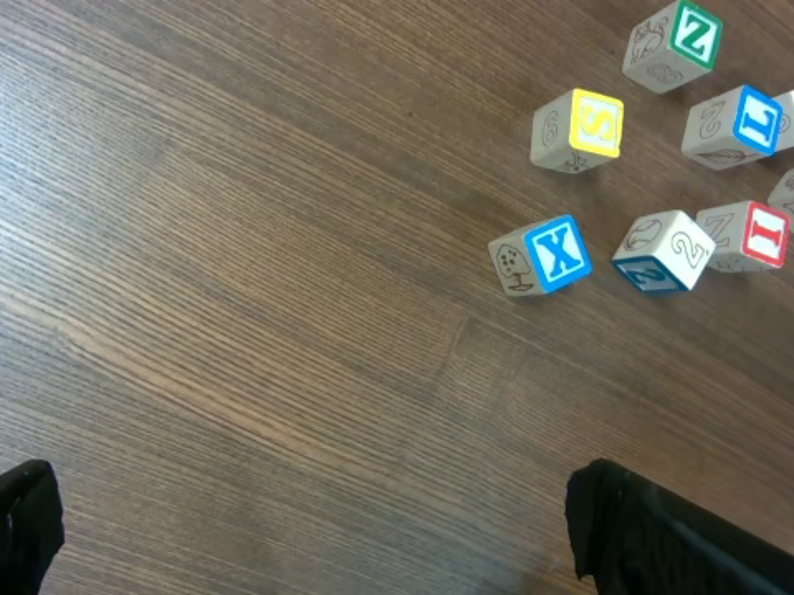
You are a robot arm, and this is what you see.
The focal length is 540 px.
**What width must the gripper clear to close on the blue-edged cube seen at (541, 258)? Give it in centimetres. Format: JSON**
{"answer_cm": 4.2}

